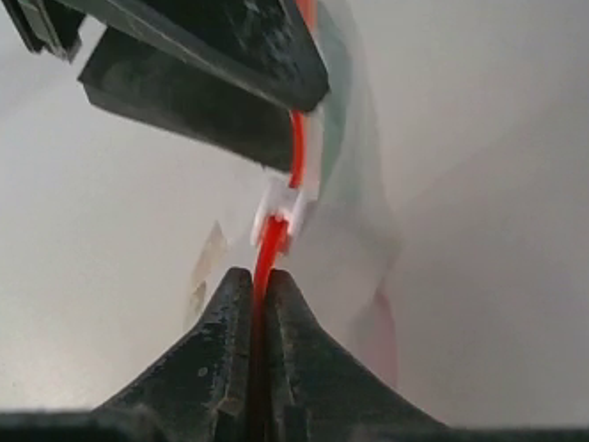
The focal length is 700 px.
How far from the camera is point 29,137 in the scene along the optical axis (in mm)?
556

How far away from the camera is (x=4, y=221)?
531mm

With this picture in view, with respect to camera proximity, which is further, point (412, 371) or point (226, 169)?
point (226, 169)

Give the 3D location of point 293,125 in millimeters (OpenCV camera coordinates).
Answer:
(-1, -31, 226)

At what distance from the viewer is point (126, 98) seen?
0.232 m

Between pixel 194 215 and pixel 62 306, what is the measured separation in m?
0.114

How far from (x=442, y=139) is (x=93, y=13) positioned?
33.3cm

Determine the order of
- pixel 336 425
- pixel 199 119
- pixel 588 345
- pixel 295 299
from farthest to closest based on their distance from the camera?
pixel 588 345
pixel 199 119
pixel 295 299
pixel 336 425

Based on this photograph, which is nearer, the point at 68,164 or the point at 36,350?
the point at 36,350

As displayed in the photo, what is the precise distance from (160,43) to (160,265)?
32.4cm

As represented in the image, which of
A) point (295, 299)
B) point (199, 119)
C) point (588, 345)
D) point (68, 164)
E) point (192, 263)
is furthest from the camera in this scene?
point (68, 164)

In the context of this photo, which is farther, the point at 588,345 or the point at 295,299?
the point at 588,345

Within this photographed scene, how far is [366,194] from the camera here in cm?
45.5

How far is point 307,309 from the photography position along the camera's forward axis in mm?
116

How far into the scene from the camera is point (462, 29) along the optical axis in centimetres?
50.1

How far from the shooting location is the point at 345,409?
0.078 m

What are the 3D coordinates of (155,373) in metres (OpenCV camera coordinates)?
(-0.018, 0.020, 0.089)

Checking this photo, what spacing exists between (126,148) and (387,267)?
0.224 metres

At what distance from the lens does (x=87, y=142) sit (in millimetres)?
540

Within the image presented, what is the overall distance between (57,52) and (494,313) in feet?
0.996

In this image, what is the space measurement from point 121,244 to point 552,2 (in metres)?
0.353

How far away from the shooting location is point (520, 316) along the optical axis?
41.9 cm

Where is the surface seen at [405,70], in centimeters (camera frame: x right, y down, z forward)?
(7.9, -10.8, 49.9)
